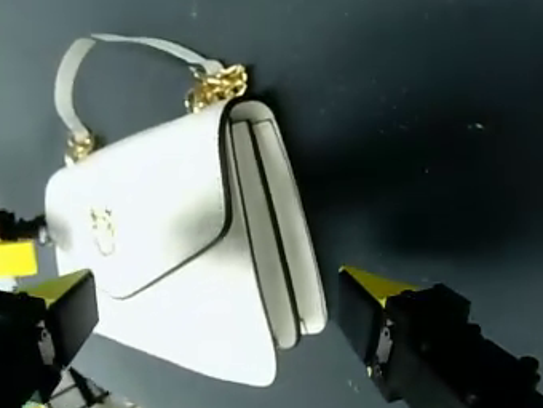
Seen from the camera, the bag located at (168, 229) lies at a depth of 0.15 m.
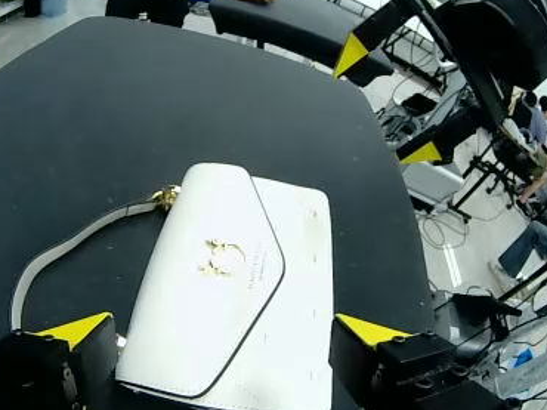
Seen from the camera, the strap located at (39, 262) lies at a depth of 0.20 m.
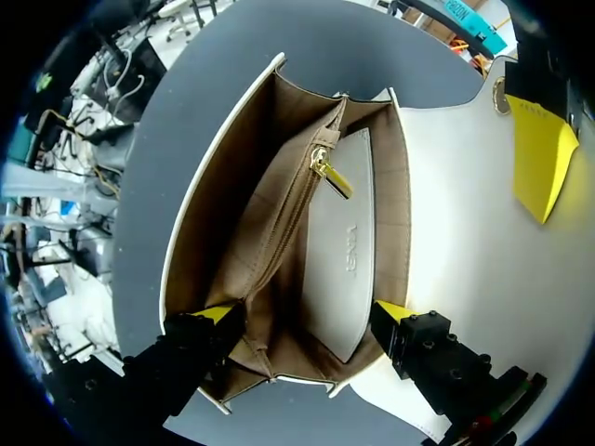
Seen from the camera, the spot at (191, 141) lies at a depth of 0.18 m.
